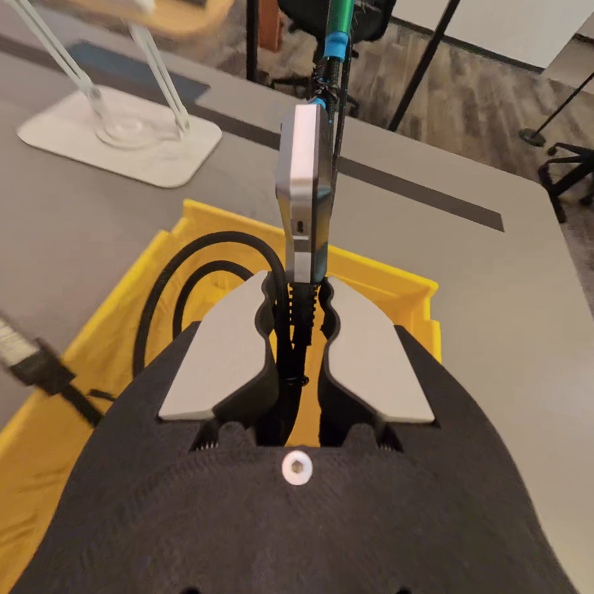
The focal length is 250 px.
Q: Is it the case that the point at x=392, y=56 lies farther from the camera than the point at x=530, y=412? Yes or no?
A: Yes.
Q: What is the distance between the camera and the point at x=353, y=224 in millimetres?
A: The point at x=353, y=224 sits about 363 millimetres away.
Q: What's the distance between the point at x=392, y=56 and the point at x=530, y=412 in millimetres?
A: It comes to 3620 millimetres.
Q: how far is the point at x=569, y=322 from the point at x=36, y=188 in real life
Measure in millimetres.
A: The distance is about 707 millimetres.
